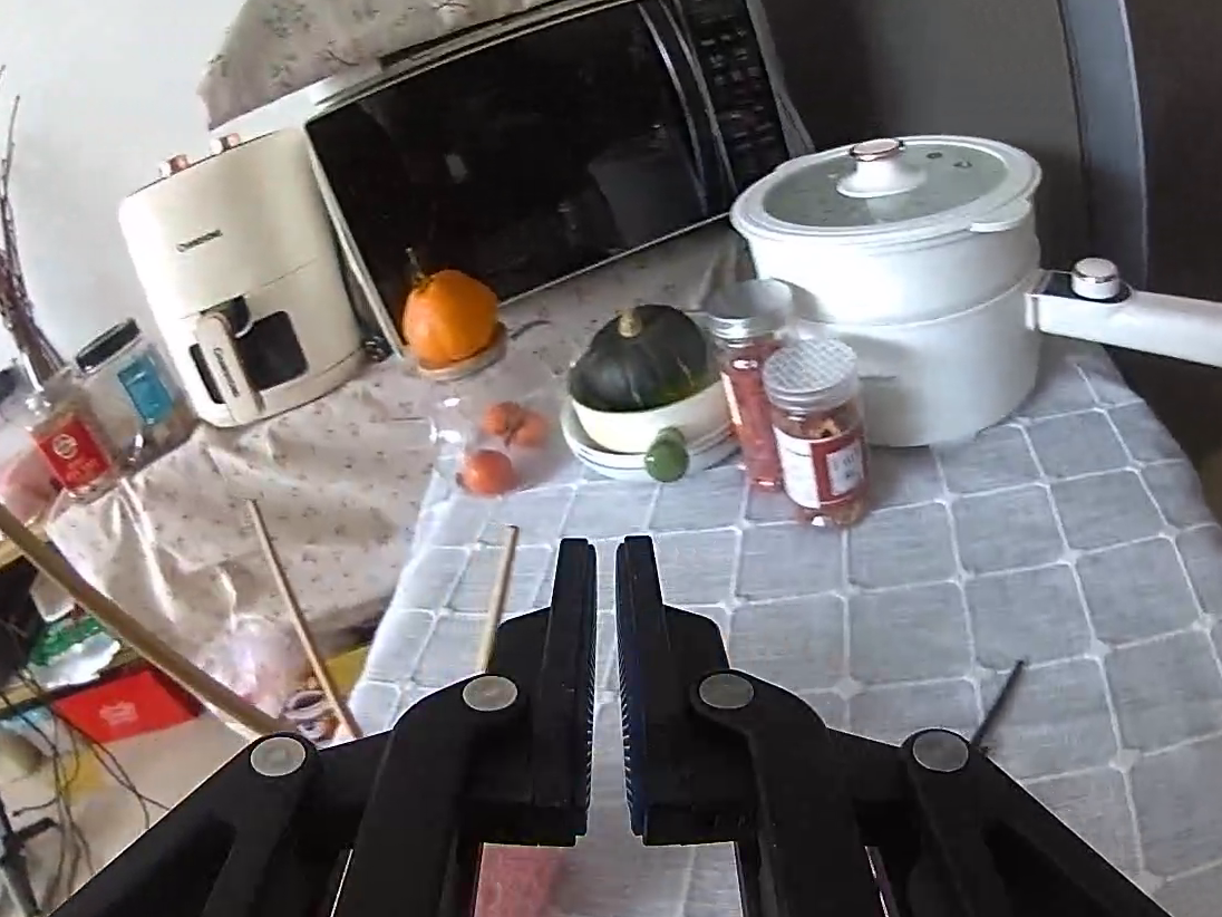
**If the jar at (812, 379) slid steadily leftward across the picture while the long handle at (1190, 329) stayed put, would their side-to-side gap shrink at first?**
no

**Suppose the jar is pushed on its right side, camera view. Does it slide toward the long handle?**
no

